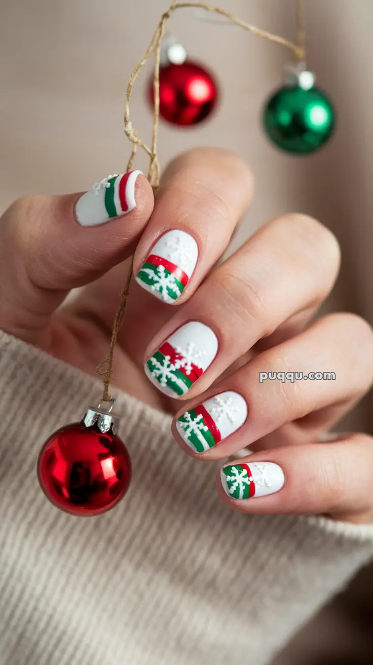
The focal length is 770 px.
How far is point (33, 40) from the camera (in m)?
0.284
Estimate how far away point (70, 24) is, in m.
0.285
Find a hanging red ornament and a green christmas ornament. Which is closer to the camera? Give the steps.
Hanging red ornament: pixel (85, 466), depth ≈ 17.1 cm
Green christmas ornament: pixel (298, 115), depth ≈ 25.5 cm
Comparison: 17.1 < 25.5
Closer: hanging red ornament
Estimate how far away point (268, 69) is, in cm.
31.6
